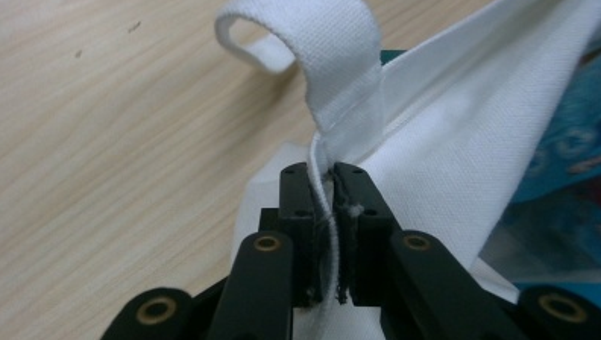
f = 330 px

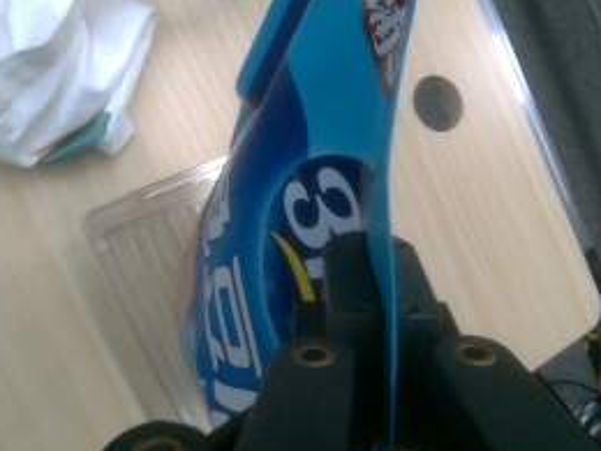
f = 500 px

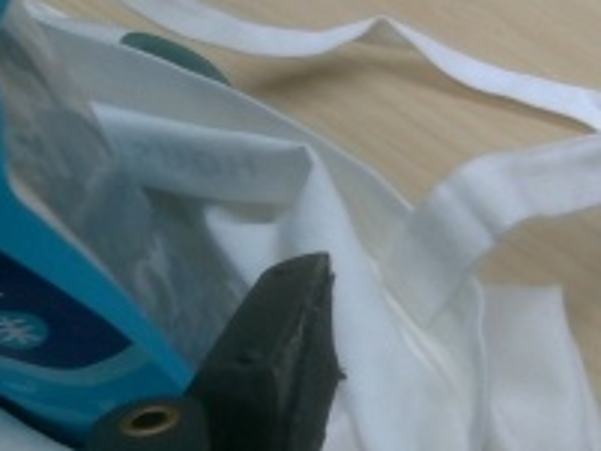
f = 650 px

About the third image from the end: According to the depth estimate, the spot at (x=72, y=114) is 6.6in from the camera.
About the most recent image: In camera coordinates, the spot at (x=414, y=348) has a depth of 6.7in.
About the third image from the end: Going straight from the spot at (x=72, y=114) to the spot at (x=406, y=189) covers 6.7in.
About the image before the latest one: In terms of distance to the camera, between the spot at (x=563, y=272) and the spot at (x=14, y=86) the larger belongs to the spot at (x=563, y=272).
